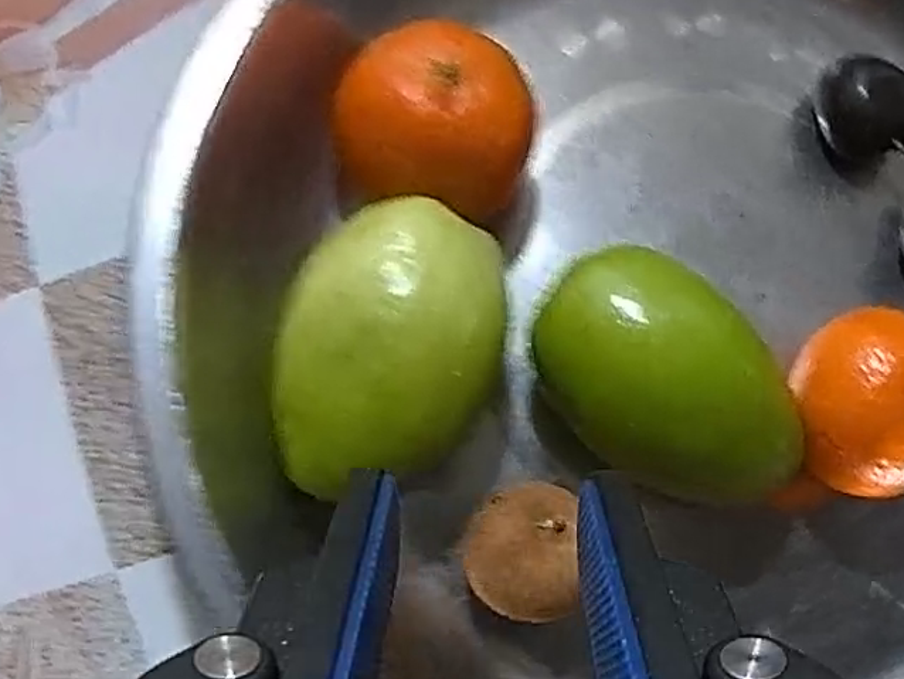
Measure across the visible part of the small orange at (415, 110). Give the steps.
True span ≈ 3.8 cm
Opposite edges: (336, 93), (532, 137)
Apparent span = √((532 − 336)² + (137 − 93)²) = 201 px
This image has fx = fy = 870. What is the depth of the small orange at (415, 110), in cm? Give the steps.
Depth = focal length × true span / apparent span = 870 × 3.8 / 201 = 16.4 cm
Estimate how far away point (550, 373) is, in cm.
15.1
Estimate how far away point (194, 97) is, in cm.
15.1
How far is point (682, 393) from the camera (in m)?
0.14
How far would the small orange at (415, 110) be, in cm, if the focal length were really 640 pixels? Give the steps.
Depth = focal length × true span / apparent span = 640 × 3.8 / 201 = 12.1 cm
